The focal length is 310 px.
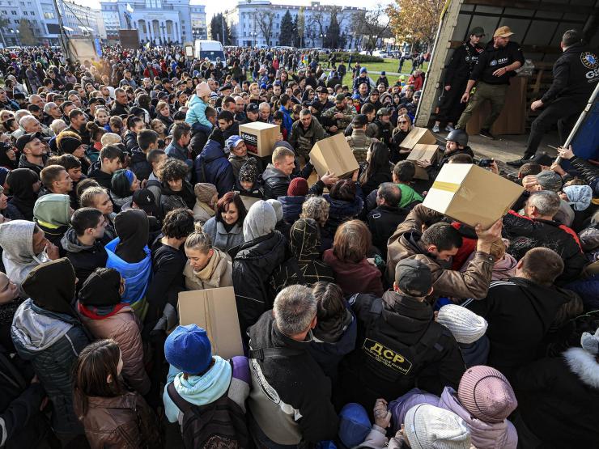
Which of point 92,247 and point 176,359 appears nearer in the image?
point 176,359

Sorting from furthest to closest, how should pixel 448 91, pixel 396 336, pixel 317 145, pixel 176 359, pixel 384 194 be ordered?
pixel 448 91
pixel 317 145
pixel 384 194
pixel 396 336
pixel 176 359

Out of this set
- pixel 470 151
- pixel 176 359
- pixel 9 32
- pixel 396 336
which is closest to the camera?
pixel 176 359

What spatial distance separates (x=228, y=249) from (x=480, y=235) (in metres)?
2.22

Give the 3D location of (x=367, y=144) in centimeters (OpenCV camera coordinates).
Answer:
(125, -148, 564)

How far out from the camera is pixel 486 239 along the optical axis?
2.43m

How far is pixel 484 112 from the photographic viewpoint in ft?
24.6

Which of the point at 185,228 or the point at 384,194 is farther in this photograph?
the point at 384,194

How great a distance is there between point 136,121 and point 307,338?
5.33 meters

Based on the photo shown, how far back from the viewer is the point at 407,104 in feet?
30.6

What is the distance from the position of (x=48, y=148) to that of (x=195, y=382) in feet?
17.0

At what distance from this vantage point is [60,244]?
9.33 ft

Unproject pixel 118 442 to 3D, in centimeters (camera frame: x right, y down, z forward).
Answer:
(-106, 127, 179)

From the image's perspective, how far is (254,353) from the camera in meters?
1.82

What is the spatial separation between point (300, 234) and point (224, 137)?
12.3 ft

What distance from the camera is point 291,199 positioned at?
11.1 feet

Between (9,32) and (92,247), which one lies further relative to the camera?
(9,32)

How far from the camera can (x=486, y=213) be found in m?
2.43

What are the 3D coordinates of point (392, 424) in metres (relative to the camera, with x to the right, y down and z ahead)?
(0.60, 1.29, 1.97)

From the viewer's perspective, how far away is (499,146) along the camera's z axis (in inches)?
278

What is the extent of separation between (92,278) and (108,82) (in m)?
16.5

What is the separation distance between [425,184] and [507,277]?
10.3 feet

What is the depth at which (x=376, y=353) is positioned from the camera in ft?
6.58
